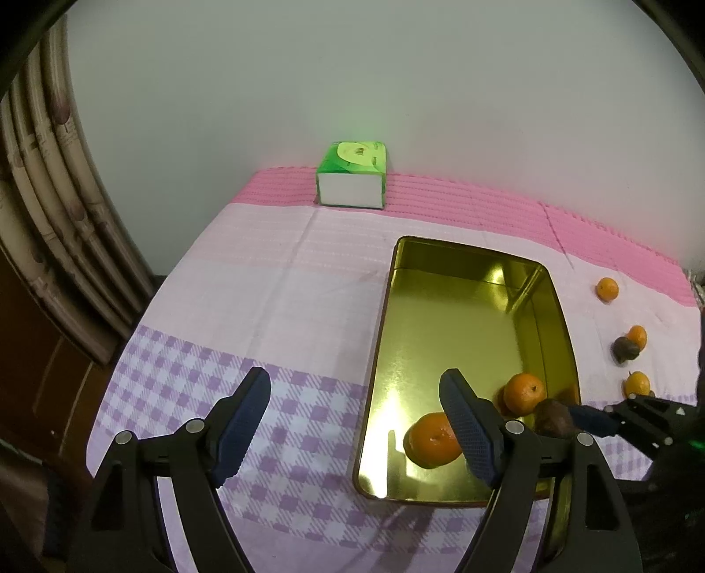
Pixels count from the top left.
Find the distance between the spot at pixel (569, 263) and the spot at pixel (584, 349). Use centimeters. Return JSON.
Answer: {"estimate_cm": 15.8}
closer one? the spot at pixel (271, 209) / the spot at pixel (367, 362)
Return JSON.
Answer: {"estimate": "spot at pixel (367, 362)"}
Estimate the true distance between the spot at pixel (313, 489) and the spot at pixel (207, 377). Use centimeters. Return JSON.
Answer: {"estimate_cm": 13.8}
Is it the case that the spot at pixel (207, 377) is closer to the camera than the spot at pixel (157, 304)? Return JSON.
Answer: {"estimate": true}
So how far is the spot at pixel (271, 209) from the spot at pixel (367, 362), in centimeters? Return JSON.
Answer: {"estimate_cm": 28.5}
camera distance: the spot at pixel (569, 263) less than the spot at pixel (313, 489)? Return JSON.
Answer: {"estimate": false}
I want to know how far the spot at pixel (584, 349) is from the camera. Use centimeters. Return JSON.
Answer: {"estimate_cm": 23.0}
